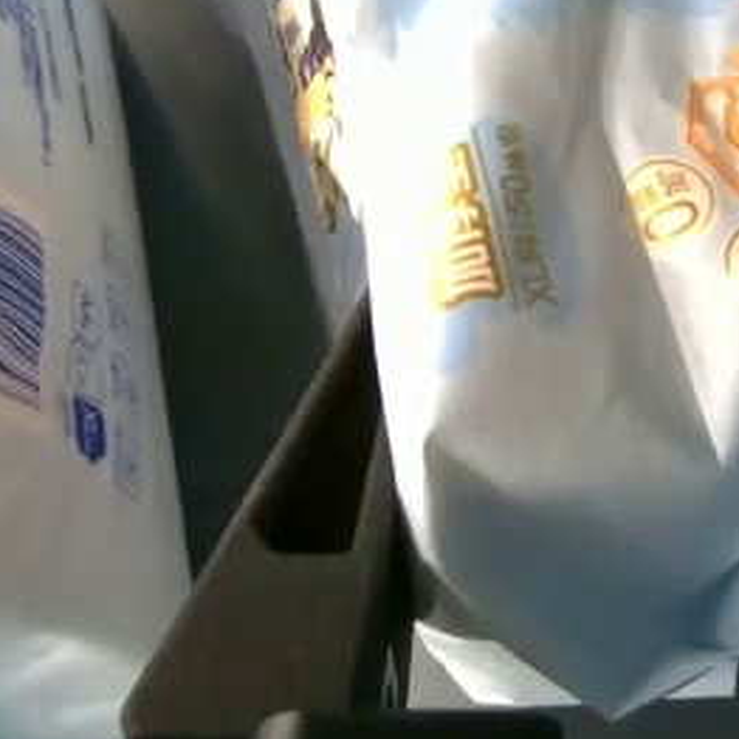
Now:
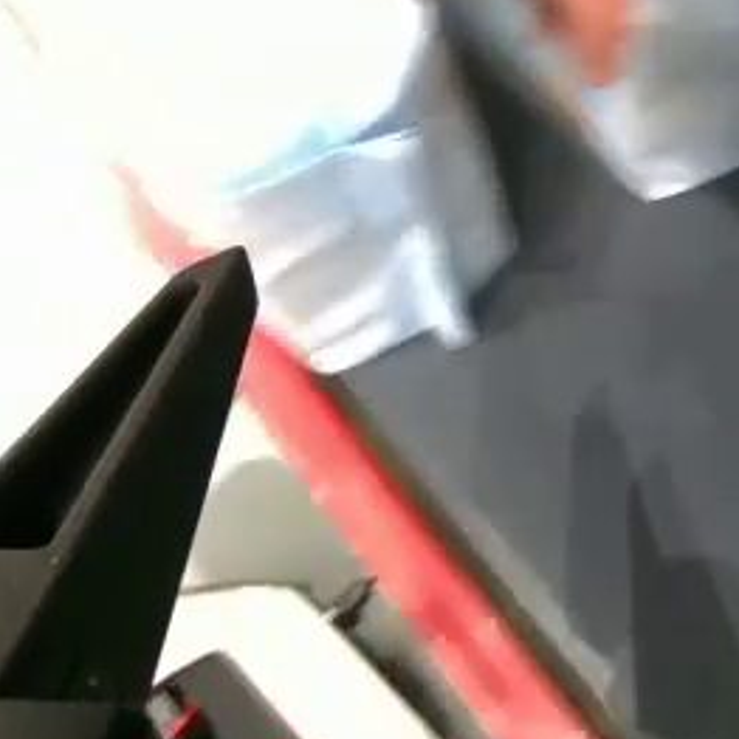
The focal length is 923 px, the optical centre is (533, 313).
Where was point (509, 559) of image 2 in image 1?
out of view
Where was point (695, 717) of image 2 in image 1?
out of view
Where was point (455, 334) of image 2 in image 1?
out of view
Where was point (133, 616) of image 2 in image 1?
on the gripper
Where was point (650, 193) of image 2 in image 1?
[464, 685]
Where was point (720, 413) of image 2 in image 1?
out of view
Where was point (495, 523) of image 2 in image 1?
out of view
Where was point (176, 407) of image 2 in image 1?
on the gripper
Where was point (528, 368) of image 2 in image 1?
out of view
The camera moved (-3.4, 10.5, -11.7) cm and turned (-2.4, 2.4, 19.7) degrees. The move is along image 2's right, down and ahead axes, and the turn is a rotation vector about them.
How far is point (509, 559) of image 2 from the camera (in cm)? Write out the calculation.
In image 1: out of view, so can't triangulate
Depth ≈ 26.2 cm
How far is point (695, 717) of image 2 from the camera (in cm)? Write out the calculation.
In image 1: out of view, so can't triangulate
Depth ≈ 24.0 cm
